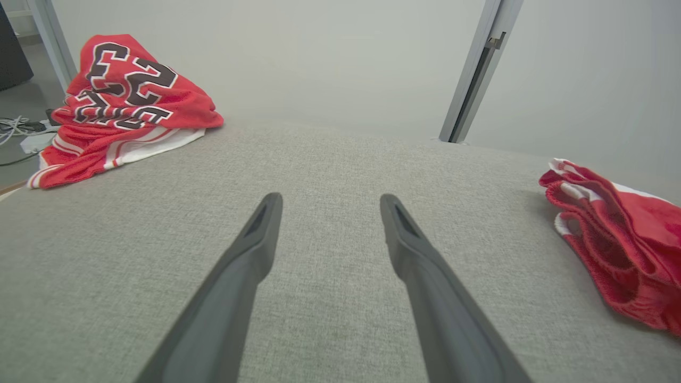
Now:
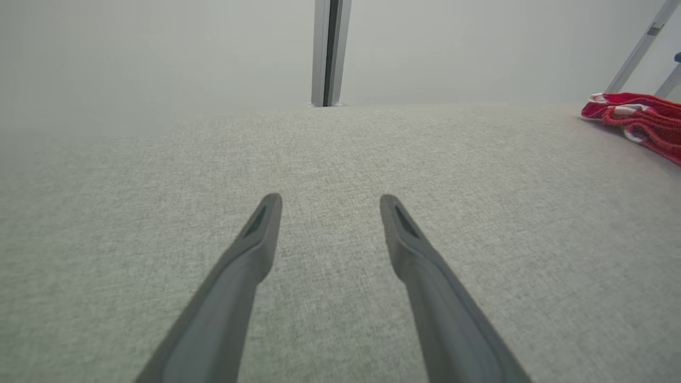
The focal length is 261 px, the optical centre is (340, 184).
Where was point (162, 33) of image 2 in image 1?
[347, 70]
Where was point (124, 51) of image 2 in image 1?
[318, 78]
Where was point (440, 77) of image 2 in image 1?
[572, 138]
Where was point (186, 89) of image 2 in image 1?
[348, 111]
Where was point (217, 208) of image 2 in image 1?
[413, 190]
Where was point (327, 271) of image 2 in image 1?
[482, 238]
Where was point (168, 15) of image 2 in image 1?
[355, 59]
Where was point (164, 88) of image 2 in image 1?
[334, 107]
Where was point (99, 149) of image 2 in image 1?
[334, 143]
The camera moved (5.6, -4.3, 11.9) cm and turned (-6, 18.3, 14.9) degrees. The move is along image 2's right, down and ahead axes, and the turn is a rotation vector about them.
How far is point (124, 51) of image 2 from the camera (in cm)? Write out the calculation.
Same point in image 1: (318, 78)
Lens distortion: too large to triangulate
Estimated depth ≈ 42.5 cm
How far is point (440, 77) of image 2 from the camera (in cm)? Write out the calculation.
Same point in image 1: (572, 138)
Lens distortion: too large to triangulate
Estimated depth ≈ 66.0 cm
